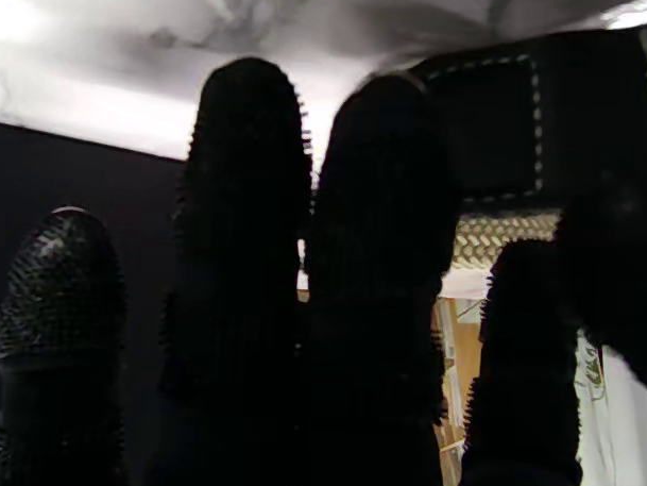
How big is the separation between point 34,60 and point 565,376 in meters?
0.126

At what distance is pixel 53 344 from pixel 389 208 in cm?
6.1

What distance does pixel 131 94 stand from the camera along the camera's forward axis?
13.6 centimetres

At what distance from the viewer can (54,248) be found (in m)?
0.097

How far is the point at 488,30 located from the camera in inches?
4.12

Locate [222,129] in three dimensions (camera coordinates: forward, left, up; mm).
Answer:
(80, 14, 16)

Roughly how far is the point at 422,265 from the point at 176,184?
124 millimetres

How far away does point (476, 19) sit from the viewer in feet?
0.342

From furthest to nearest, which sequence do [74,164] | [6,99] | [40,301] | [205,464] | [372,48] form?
[74,164] → [6,99] → [372,48] → [40,301] → [205,464]

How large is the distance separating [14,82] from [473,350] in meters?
1.065

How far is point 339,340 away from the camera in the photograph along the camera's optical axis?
7.4cm

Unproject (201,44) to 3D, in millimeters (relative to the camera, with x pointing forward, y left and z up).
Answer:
(114, 24, 39)

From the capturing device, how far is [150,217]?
0.575 ft

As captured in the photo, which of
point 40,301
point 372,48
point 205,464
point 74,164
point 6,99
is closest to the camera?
point 205,464

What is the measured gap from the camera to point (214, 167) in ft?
0.261

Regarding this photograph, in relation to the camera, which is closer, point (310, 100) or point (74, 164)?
point (310, 100)

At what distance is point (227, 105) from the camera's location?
0.080 meters

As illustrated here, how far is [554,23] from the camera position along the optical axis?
102 mm

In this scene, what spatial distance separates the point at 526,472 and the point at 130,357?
10.7 cm

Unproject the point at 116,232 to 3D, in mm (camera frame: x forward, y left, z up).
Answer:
(169, 60, 3)

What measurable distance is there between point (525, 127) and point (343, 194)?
0.146ft

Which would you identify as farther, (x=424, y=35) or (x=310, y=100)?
(x=310, y=100)

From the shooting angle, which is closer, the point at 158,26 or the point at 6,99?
the point at 158,26
